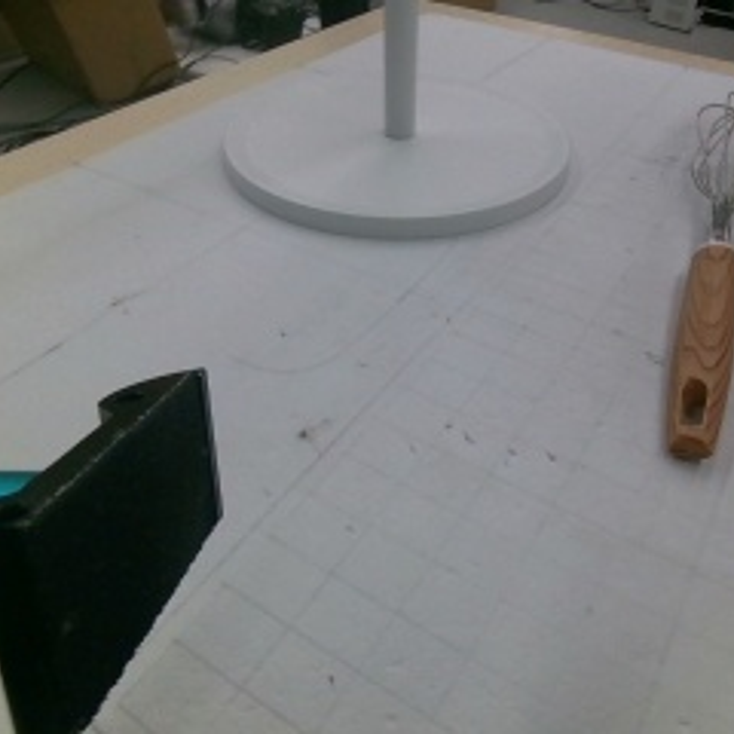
Is the wooden handle at <711, 310> too big across to fit between gripper fingers set to 5 centimeters?
A) Yes
B) No
B
Someone wants to drag the wooden handle at <711, 310> to the white pole at <405, 126>. Do they drag it right or left in the picture?
A) left
B) right
A
versus the wooden handle at <711, 310>, is the white pole at <405, 126> farther or closer in camera depth?
A) closer
B) farther
B
For moving the white pole at <405, 126> to the wooden handle at <711, 310>, state the direction in the image: up or down.
A) up
B) down
B
